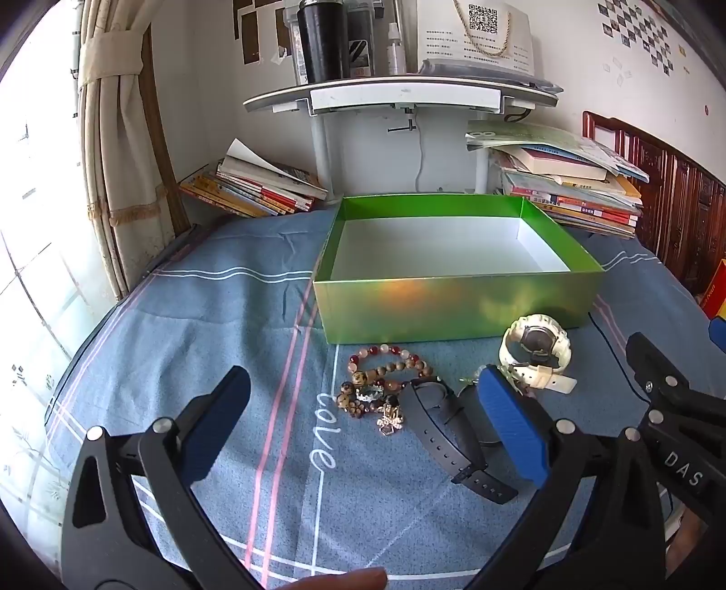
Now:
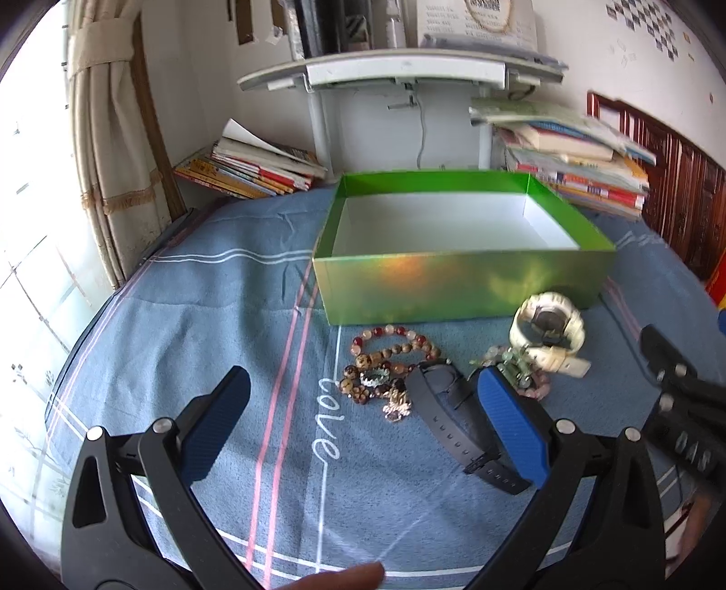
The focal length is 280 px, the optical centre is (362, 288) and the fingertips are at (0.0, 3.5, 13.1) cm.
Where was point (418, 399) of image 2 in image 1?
[410, 414]
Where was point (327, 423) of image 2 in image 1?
[324, 435]
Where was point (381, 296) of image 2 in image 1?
[377, 317]
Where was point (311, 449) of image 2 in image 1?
[308, 459]
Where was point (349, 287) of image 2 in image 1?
[347, 308]
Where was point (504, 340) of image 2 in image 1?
[494, 359]
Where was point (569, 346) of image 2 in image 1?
[556, 363]
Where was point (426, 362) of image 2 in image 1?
[418, 380]
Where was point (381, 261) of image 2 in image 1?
[378, 284]
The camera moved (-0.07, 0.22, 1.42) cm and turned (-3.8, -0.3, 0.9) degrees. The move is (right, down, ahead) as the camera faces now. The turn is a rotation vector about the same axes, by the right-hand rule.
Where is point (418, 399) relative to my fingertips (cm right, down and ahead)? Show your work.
Same point in image 1: (410, 414)
Lens distortion: small
Without the rotation = (410, 414) rotated by (3.8, 0.3, -0.9) degrees = (412, 392)
Parallax in y = 392 − 399 = -7 px, too small to triangulate
Depth ≈ 17.2 cm
Right of the camera ≈ 3.7 cm
Down from the camera ≈ 7.4 cm
From the fingertips = (right, down, depth) − fingertips = (3.7, 7.4, 17.2) − (0.0, 3.5, 13.1) = (3.7, 3.9, 4.1) cm
Between the fingers? no
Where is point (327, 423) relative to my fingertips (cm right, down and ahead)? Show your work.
Same point in image 1: (324, 435)
Lens distortion: too large to triangulate
Depth ≈ 18.0 cm
Right of the camera ≈ -2.5 cm
Down from the camera ≈ 9.6 cm
From the fingertips = (right, down, depth) − fingertips = (-2.5, 9.6, 18.0) − (0.0, 3.5, 13.1) = (-2.5, 6.1, 4.9) cm
Between the fingers? no
